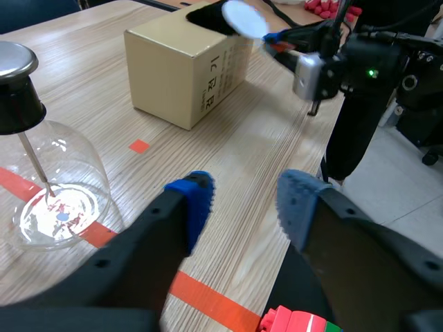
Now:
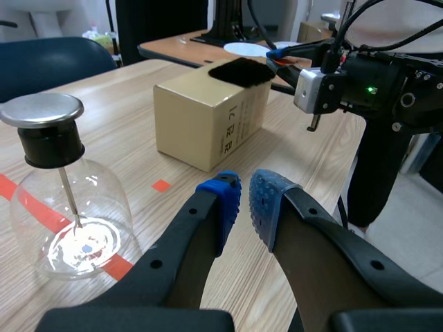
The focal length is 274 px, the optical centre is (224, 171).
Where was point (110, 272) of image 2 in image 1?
[90, 240]
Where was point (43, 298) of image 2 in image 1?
[20, 268]
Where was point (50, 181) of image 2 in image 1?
[10, 147]
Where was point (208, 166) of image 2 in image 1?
[188, 124]
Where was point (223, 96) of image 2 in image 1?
[204, 44]
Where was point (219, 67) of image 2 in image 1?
[197, 10]
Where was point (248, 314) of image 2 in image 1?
[234, 274]
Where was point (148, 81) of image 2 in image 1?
[119, 25]
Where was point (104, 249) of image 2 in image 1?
[82, 216]
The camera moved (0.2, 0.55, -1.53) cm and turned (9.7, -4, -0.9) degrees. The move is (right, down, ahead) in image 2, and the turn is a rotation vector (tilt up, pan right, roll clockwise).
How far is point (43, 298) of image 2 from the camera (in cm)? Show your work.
In image 1: (20, 268)
Lens distortion: small
Corrected for the turn = (20, 268) rotated by (-9.7, 4, 0.9) degrees = (33, 314)
Shift in y = 314 - 298 = 16 px
Pixels from centre = 314 - 171 = 143 px
Depth = (focal length * move down - pixels from centre * move ahead) / shift = (274 * 0.55 - 143 * (-1.53)) / 16 = (150.7 - (-218.79)) / 16 = 369.49 / 16 = 23.1 cm
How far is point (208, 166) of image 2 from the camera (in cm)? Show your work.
In image 1: (188, 124)
Lens distortion: small
Corrected for the turn = (188, 124) rotated by (-9.7, 4, 0.9) degrees = (208, 171)
Shift in y = 171 - 166 = 5 px, too small to triangulate
Estimated depth: about 36.8 cm
